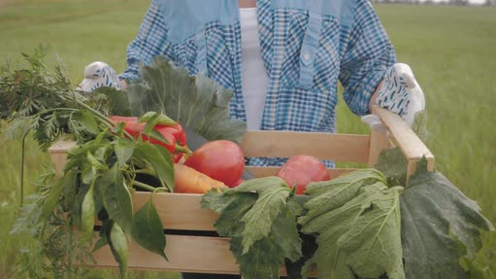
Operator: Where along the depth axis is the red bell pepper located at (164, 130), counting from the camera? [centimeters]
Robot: Approx. 112.4 centimeters.
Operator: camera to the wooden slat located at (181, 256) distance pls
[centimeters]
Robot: Approx. 106.3 centimeters.
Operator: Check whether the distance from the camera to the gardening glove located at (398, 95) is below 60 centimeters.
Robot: Nope.
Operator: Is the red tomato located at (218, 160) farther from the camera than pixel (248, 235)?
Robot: Yep.
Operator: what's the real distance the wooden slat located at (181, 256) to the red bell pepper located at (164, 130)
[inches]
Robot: Approx. 7.1 inches.
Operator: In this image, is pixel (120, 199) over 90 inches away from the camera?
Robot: Nope.
